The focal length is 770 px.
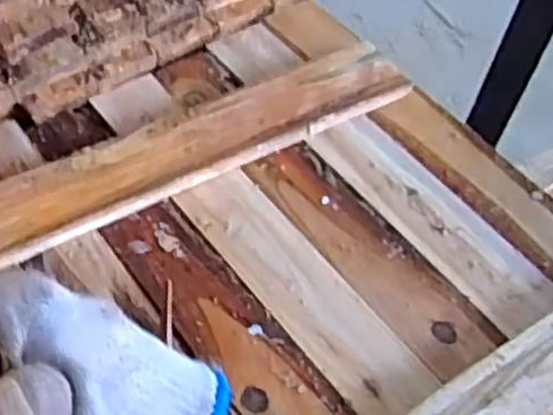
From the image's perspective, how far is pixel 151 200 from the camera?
0.671 meters

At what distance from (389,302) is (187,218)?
0.187 m

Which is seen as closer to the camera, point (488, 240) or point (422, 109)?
point (488, 240)

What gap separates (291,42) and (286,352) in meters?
0.373

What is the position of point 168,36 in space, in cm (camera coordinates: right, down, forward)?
(-11.3, -17.2, 79.8)

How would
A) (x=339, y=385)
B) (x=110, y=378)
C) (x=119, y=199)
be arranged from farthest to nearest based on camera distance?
(x=119, y=199)
(x=339, y=385)
(x=110, y=378)

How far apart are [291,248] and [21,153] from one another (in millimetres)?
261

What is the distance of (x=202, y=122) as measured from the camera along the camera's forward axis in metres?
0.721

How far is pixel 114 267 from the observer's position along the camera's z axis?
0.632m

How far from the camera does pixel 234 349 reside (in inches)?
23.43

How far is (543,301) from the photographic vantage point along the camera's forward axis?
0.658m

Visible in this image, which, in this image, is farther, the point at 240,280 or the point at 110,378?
the point at 240,280

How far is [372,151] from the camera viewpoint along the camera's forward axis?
2.461 ft

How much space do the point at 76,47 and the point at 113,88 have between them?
0.058 metres

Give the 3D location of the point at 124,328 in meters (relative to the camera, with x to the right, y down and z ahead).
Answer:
(-0.064, 0.051, 0.314)

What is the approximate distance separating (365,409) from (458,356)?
92 millimetres

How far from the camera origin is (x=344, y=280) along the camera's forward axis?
647mm

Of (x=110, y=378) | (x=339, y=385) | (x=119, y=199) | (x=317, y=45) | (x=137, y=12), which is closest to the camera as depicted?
(x=110, y=378)

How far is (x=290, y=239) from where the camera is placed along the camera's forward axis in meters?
0.672

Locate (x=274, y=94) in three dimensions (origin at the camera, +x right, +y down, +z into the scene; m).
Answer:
(-0.005, -0.107, 0.754)

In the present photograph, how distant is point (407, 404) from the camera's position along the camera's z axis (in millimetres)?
584

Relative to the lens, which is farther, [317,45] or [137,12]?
[317,45]

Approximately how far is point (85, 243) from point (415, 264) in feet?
0.928
